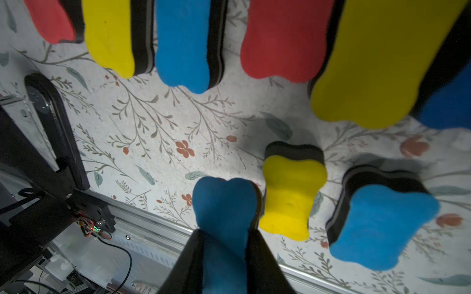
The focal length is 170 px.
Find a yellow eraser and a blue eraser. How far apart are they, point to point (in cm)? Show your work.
Yellow eraser: at (290, 198), depth ~ 11.1 cm
Blue eraser: at (224, 201), depth ~ 9.0 cm
Offset in the image plane ~ 4.4 cm
Depth offset = 11.1 - 9.0 = 2.1 cm
Straight-line distance = sqrt(offset in the image plane**2 + depth offset**2) = sqrt(4.4**2 + 2.1**2) = 4.9 cm
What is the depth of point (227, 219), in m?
0.09
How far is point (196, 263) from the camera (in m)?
0.07
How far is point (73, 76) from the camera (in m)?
0.15
